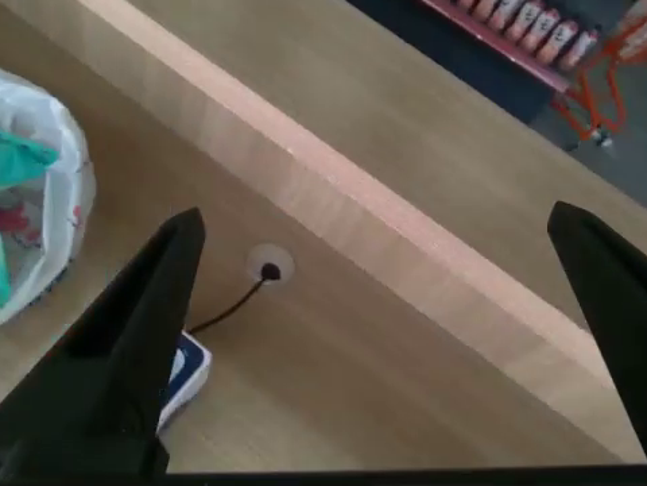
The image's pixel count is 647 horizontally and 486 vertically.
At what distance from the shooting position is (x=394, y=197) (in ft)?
0.907

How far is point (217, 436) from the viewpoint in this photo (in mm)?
412

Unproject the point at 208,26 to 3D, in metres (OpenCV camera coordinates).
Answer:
(-0.079, -0.150, 0.308)

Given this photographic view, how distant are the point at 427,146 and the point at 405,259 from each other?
23.5 cm

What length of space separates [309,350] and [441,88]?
304mm

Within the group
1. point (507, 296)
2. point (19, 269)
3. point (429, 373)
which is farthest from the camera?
point (429, 373)

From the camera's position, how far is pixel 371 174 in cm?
27.7

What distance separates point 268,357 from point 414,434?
0.595 ft

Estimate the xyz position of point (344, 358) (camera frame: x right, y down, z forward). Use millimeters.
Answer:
(25, 131, 503)

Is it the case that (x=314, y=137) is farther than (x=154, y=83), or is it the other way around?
(x=154, y=83)

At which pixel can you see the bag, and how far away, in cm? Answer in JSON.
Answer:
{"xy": [61, 142], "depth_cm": 45.0}

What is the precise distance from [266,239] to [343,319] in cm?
13.7

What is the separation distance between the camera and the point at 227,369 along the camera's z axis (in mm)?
451

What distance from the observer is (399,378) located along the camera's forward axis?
513mm

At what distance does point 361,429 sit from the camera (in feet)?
1.518

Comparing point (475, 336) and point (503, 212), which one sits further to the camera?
point (475, 336)

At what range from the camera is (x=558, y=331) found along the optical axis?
0.892ft

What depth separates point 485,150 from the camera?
350 mm
